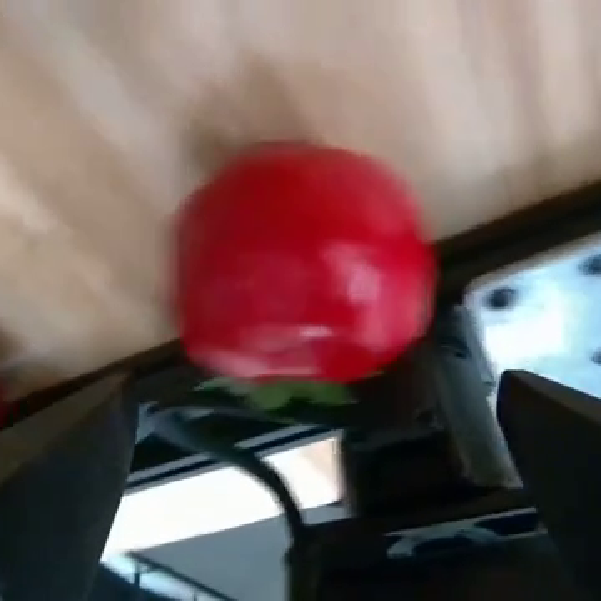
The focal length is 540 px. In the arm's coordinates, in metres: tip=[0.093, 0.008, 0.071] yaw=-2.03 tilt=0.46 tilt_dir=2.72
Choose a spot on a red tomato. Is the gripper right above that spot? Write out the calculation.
Red tomato: pixel (306, 282)
Where the gripper would land: (307, 167)
Gap right in the picture ≈ -0.004 m
Gap up in the picture ≈ 0.007 m (as if seen from straight overhead; perspective puts the point's pixel below the landing spot)
Picture right, in the arm's axes = (cos(yaw), sin(yaw)) = (cos(-2.03), sin(-2.03)) = (-0.443, -0.896)
Picture up, in the arm's axes = (-sin(yaw), cos(yaw)) = (0.896, -0.443)
Move = gap right * picture right + gap up * picture up = -0.004 * (-0.443, -0.896) + 0.007 * (0.896, -0.443) = (0.008, 0.000) m
New position = tip + move = (0.093, 0.008) + (0.008, 0.000) = (0.101, 0.008) m
Length of the move = sqrt(0.008^2 + 0.000^2) = 0.008 m
Lined up (within 0.02 m)? 0.008 < 0.02, so yes
